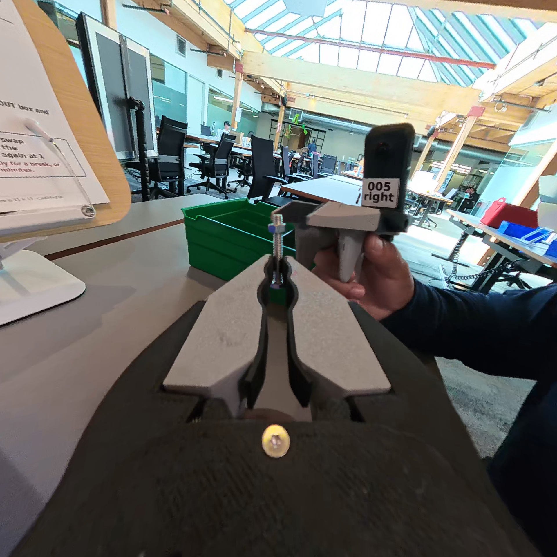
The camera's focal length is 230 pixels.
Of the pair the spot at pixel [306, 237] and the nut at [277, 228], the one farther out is the spot at pixel [306, 237].
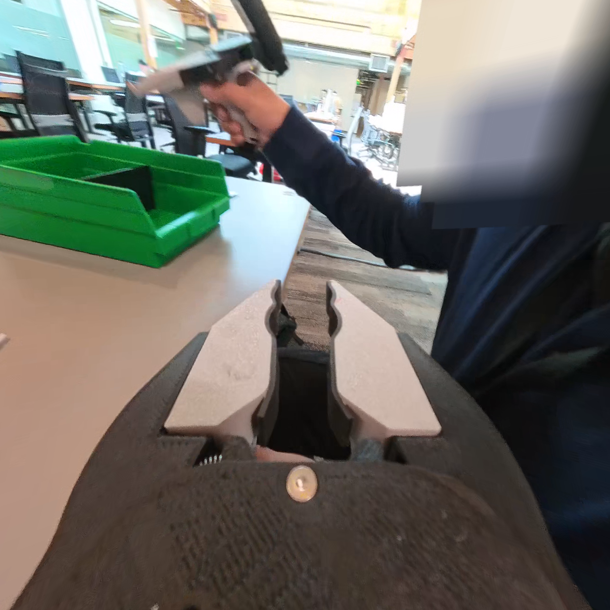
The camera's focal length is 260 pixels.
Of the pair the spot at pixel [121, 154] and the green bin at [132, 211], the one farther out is the spot at pixel [121, 154].
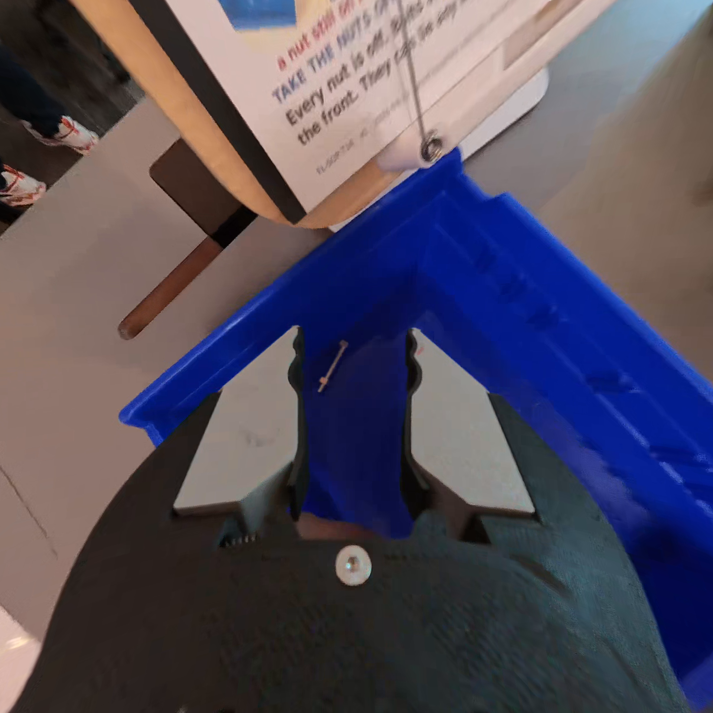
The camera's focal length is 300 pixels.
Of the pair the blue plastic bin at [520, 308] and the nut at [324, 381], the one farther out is the nut.
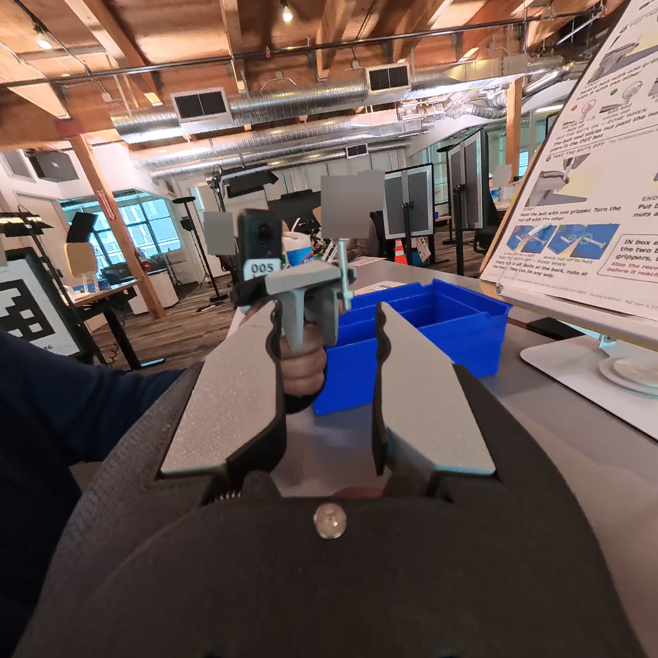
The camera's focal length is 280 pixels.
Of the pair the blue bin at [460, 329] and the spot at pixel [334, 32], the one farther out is the spot at pixel [334, 32].
